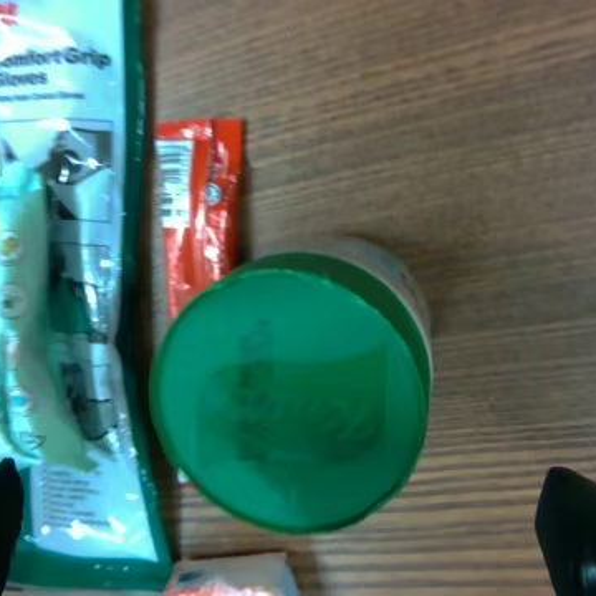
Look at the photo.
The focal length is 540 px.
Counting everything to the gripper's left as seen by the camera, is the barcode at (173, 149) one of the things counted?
yes

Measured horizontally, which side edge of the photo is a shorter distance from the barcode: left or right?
left

